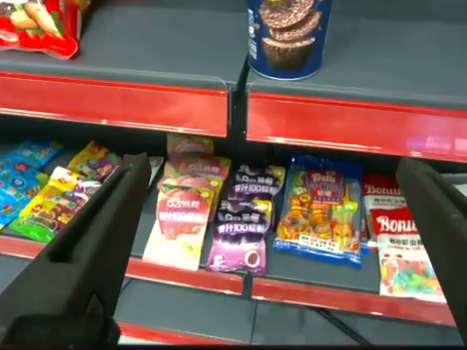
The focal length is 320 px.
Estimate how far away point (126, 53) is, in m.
0.306
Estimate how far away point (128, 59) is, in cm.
29.9
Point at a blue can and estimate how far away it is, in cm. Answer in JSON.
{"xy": [289, 35], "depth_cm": 24.3}
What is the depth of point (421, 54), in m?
0.297
